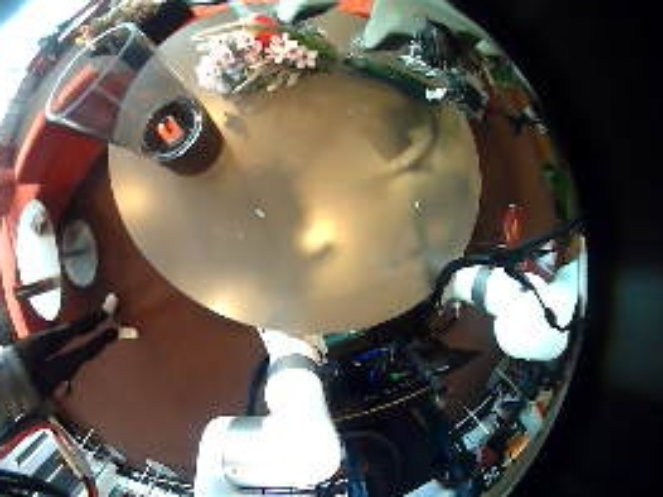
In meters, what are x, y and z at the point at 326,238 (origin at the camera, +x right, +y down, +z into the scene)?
(-0.008, -0.018, 0.341)

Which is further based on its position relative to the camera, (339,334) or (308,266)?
(339,334)

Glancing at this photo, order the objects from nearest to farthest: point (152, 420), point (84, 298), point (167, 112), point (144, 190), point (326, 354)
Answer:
1. point (167, 112)
2. point (144, 190)
3. point (326, 354)
4. point (84, 298)
5. point (152, 420)

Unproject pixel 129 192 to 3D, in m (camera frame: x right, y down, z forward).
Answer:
(-0.381, -0.135, 0.227)

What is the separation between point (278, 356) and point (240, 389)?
131.6 cm

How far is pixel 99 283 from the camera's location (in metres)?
0.70

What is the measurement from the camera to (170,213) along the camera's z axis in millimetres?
259

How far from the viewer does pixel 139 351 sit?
0.83 meters

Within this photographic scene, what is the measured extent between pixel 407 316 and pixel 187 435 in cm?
234.9

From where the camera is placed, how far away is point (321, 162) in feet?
1.08

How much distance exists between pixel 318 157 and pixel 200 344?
1375mm

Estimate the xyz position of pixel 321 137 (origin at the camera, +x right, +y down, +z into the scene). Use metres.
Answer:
(-0.005, -0.199, 0.327)

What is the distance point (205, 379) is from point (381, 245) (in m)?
1.56

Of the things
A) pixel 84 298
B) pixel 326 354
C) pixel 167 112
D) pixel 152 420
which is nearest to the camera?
pixel 167 112

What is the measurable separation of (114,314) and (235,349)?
111.1cm

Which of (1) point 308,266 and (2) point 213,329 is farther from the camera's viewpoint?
(2) point 213,329

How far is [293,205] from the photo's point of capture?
12.66 inches

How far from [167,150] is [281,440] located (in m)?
0.39

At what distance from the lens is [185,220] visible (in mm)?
269

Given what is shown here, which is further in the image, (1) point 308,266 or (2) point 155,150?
(1) point 308,266

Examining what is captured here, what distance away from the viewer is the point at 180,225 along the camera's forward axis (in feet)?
0.87

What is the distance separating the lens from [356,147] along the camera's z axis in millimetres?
345

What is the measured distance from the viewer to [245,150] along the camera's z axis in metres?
0.29
